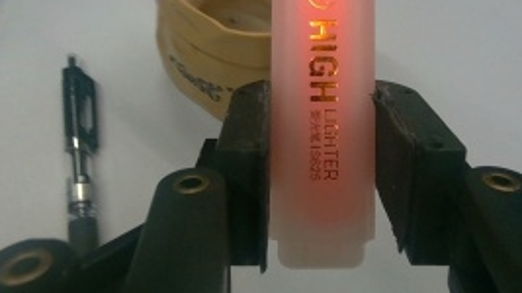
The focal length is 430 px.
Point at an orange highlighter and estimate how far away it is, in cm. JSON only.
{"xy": [321, 225], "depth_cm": 9.0}
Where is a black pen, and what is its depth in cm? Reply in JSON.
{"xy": [77, 83], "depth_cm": 22.0}
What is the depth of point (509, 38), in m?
0.269
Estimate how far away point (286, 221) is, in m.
0.091
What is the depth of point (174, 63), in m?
0.200
